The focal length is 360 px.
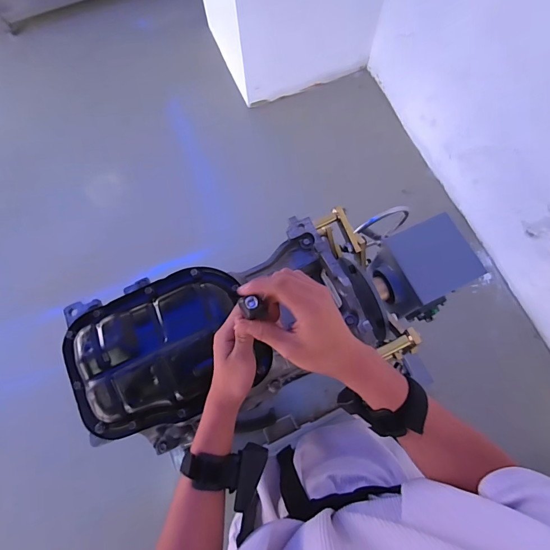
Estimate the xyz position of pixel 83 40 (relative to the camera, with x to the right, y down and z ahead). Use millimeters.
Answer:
(-1130, -1389, 2143)

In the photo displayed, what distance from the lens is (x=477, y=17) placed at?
49.31 inches

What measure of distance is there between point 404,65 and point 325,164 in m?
0.57

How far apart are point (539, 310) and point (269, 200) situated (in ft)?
4.64

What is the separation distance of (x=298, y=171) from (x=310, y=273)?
4.899 feet

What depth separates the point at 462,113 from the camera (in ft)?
4.82

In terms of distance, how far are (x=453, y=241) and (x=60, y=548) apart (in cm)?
225.1

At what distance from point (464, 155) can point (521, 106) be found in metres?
0.34

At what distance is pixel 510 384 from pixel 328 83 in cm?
166.9

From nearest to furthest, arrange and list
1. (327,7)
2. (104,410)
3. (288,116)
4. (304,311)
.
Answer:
(304,311), (104,410), (327,7), (288,116)

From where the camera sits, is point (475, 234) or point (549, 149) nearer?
point (549, 149)

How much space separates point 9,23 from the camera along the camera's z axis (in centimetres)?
191.1

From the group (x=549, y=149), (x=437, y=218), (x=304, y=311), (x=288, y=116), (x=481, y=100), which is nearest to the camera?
(x=304, y=311)

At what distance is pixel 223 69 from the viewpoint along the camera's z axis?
2029 mm

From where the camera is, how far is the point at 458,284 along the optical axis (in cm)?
71.7

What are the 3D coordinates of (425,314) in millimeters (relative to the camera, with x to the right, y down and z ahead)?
(351, 93, 848)

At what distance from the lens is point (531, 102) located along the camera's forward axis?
114.8 centimetres

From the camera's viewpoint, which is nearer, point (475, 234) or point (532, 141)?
point (532, 141)

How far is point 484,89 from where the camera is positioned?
52.51 inches

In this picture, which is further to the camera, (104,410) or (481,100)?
(481,100)

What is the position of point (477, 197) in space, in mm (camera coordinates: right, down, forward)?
(855, -328, 1527)

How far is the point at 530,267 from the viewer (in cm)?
138.3

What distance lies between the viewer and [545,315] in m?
1.39
